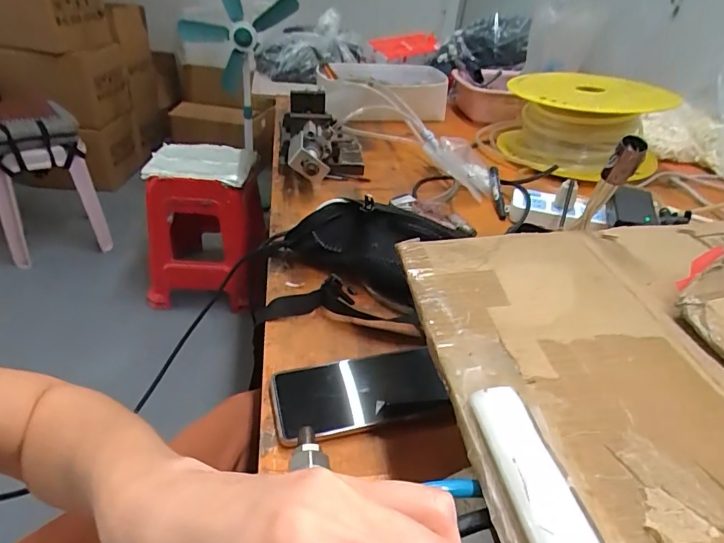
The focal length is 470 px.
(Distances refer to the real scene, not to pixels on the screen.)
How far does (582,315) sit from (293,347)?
0.275 m

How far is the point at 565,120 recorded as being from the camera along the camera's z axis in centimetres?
85.5

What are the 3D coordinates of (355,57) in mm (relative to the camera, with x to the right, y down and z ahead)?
(-21, -712, 1550)

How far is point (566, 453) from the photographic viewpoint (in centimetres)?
22.4

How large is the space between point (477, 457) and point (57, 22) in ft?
8.562

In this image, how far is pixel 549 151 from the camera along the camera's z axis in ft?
2.989

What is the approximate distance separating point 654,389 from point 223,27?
206.8 cm

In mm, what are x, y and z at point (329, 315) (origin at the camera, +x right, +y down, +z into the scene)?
(-36, 49, 512)

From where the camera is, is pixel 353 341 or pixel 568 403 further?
pixel 353 341

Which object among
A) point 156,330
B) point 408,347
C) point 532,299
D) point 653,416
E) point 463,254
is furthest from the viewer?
point 156,330

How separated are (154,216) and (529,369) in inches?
57.81

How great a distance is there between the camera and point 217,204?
1.491 m

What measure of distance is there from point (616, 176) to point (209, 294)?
1453mm

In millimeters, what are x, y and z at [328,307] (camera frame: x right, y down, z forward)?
(-37, 40, 516)

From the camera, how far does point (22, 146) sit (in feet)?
5.271

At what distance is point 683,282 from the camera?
1.053 ft

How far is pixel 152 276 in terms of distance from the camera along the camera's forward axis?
163.5cm

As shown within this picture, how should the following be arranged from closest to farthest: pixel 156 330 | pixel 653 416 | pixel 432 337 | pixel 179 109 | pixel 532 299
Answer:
pixel 653 416
pixel 432 337
pixel 532 299
pixel 156 330
pixel 179 109

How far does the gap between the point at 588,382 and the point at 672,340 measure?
0.258 feet

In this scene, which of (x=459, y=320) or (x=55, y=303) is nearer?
(x=459, y=320)

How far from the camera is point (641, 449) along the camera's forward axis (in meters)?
0.228

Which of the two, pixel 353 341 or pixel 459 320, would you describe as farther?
pixel 353 341

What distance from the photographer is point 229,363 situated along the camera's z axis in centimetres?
166.2
